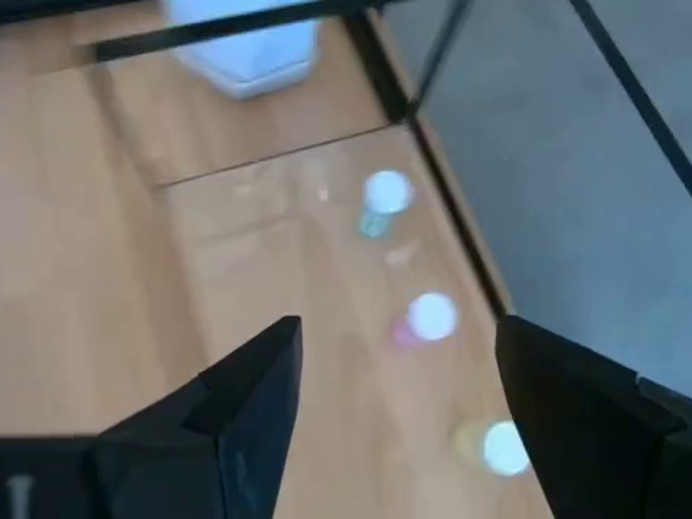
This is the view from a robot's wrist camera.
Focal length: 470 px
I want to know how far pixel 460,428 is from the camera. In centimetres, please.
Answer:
Approximately 30.9 centimetres.
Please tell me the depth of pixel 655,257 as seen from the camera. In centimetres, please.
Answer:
Approximately 139.2 centimetres.
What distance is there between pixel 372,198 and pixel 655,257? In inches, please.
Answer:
Approximately 56.5 inches.
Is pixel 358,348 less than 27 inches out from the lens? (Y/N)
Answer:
Y.
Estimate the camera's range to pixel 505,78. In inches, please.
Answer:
Approximately 59.2 inches.
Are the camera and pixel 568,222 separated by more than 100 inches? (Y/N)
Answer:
N.
